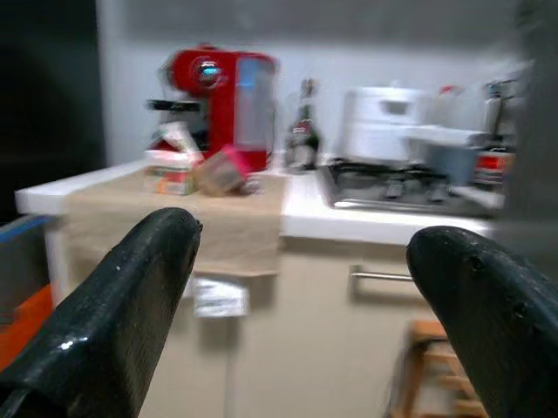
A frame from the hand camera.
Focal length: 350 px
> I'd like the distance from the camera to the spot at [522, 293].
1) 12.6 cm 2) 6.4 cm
2
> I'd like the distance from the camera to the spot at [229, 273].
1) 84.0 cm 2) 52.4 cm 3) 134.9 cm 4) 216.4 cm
2
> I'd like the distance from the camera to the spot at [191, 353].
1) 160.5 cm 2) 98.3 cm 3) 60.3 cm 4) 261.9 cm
3
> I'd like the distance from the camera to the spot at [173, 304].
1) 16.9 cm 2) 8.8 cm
2
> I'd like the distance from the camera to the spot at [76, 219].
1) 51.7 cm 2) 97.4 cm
1
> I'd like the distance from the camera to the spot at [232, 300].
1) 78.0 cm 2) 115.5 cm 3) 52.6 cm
3
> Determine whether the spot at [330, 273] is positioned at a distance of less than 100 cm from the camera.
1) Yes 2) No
1
